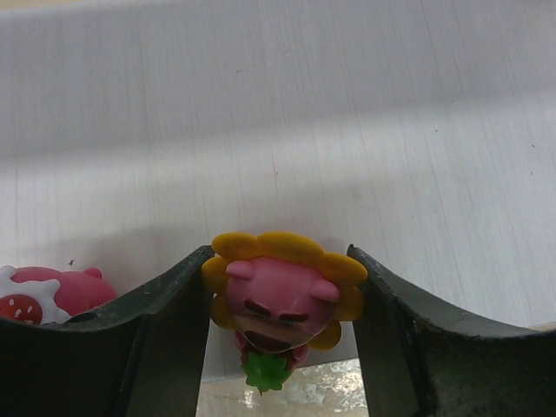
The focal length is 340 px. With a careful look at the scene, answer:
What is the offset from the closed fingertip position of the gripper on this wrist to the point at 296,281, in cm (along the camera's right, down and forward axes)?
(0.5, 0.2, -4.6)

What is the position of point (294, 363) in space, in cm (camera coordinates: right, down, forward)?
(0.3, 5.5, 12.5)

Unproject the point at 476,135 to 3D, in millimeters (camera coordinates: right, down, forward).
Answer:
(96, -39, 170)

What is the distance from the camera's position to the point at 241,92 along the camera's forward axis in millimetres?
172

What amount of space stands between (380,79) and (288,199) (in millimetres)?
79

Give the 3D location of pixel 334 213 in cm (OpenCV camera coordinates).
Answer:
(2.3, 0.0, 16.2)

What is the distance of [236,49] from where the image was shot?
17.6 centimetres

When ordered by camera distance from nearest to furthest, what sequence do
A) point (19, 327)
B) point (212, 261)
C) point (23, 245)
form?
point (19, 327)
point (212, 261)
point (23, 245)

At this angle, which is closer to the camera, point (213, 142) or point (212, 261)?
point (212, 261)

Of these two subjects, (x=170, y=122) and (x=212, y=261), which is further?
(x=170, y=122)

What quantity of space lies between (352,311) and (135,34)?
0.580ft

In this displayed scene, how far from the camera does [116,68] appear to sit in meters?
0.173

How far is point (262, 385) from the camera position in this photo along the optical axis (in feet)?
0.405

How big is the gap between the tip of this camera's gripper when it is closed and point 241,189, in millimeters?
38

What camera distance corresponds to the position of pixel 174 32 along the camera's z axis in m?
0.177

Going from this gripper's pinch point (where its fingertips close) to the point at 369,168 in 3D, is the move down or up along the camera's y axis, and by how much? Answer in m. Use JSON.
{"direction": "up", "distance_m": 0.040}

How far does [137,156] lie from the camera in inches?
6.49

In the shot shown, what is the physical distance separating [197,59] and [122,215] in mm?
87

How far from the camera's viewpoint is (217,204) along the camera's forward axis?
0.530 ft

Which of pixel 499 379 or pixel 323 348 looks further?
pixel 323 348

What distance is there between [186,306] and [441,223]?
127 millimetres

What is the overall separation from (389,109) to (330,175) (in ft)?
0.152

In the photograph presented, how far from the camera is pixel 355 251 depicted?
0.143 metres

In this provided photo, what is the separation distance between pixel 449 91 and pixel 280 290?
14.1cm

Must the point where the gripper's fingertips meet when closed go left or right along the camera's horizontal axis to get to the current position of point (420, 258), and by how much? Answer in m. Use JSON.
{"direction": "right", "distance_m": 0.065}

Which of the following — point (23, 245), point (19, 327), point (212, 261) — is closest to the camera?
point (19, 327)

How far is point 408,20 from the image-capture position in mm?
180
